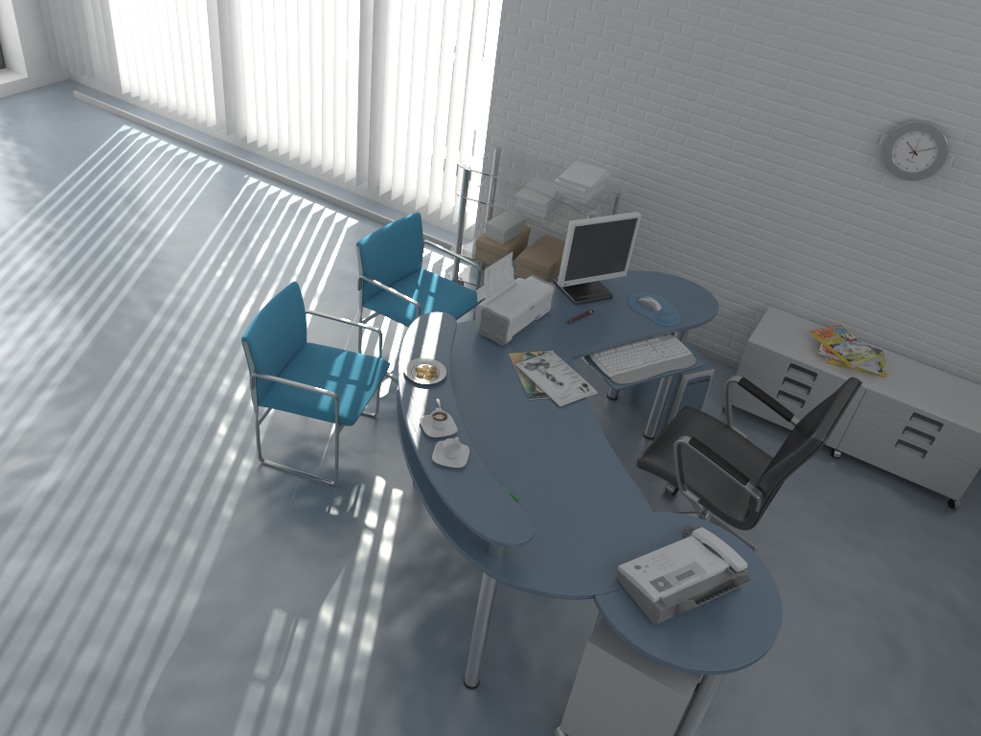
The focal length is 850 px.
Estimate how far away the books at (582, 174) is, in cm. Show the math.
Edges: (557, 179), (608, 173)
Actual span ~ 28.6 cm
Span in pixels = sqrt((608 - 557)**2 + (179 - 173)**2) = 51 px
Distance = focal length * actual span / span in pixels = 850 * 28.6 / 51 = 476.7 cm
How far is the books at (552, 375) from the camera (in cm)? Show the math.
Edges: (516, 363), (596, 392)
Actual span ~ 35.1 cm
Span in pixels = sqrt((596 - 516)**2 + (392 - 363)**2) = 85 px
Distance = focal length * actual span / span in pixels = 850 * 35.1 / 85 = 351.0 cm
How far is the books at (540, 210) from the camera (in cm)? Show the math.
Edges: (515, 205), (559, 205)
Actual span ~ 25.3 cm
Span in pixels = 559 - 515 = 44 px
Distance = focal length * actual span / span in pixels = 850 * 25.3 / 44 = 488.8 cm
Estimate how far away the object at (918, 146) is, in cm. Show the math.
Edges: (881, 150), (948, 150)
Actual span ~ 31.2 cm
Span in pixels = 948 - 881 = 67 px
Distance = focal length * actual span / span in pixels = 850 * 31.2 / 67 = 395.8 cm
